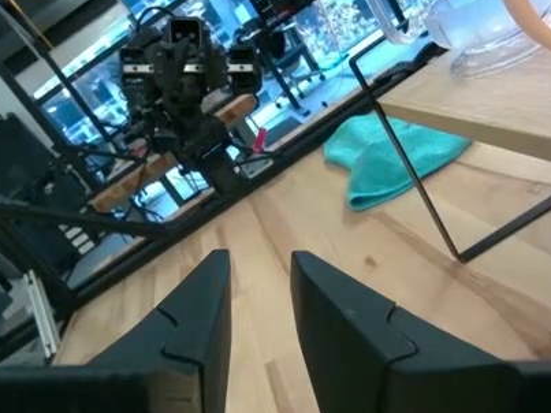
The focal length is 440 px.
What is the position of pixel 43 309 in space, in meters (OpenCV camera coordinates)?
(-0.384, 0.171, 0.702)

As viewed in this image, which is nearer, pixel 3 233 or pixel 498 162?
pixel 498 162

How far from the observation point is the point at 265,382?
36.3cm

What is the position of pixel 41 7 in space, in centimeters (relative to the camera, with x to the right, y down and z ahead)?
(-238.6, -203.5, 425.9)

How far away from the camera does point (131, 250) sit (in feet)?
2.653

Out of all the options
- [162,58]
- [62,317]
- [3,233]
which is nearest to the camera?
[162,58]

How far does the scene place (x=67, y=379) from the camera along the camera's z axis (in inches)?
1.30

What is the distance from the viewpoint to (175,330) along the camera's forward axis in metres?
0.066

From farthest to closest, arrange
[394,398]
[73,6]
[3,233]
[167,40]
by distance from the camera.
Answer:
[73,6] → [3,233] → [167,40] → [394,398]

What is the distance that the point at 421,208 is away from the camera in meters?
0.449

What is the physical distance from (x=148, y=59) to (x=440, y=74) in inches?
15.52

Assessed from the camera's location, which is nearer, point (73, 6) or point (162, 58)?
point (162, 58)

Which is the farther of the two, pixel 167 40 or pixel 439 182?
pixel 167 40

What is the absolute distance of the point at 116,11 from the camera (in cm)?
449.2

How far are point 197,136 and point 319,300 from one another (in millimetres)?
649

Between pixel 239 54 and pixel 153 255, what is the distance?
0.376m

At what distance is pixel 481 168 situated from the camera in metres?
0.450

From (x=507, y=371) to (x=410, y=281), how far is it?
1.121 ft

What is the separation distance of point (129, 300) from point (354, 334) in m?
0.651

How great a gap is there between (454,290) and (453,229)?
75mm

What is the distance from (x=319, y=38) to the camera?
14.960 ft

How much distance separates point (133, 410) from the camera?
0.113 feet

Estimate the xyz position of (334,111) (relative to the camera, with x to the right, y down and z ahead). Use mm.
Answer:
(105, -175, 829)
